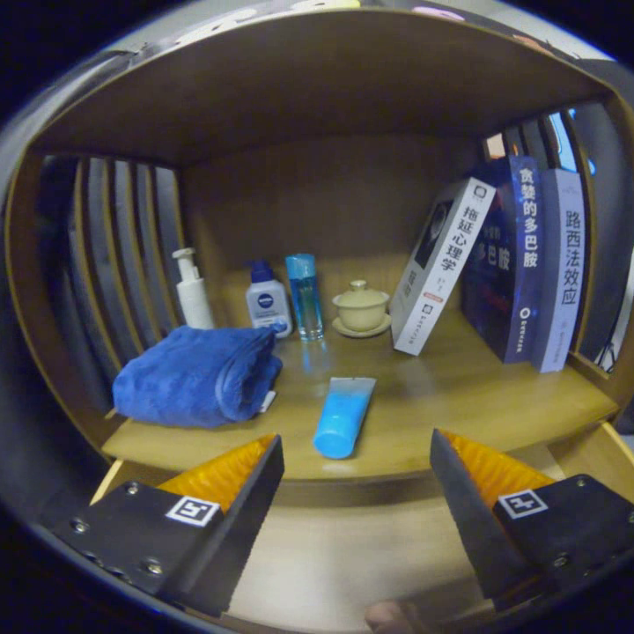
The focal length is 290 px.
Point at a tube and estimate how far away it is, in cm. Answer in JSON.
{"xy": [342, 416], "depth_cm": 21.4}
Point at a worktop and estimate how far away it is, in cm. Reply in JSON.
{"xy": [456, 401], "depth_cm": 25.9}
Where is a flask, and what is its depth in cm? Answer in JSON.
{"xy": [268, 301], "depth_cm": 43.9}
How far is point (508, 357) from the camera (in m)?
0.30
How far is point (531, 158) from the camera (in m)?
0.20
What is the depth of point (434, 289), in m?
0.32
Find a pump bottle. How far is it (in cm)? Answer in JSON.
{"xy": [193, 291], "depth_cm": 39.1}
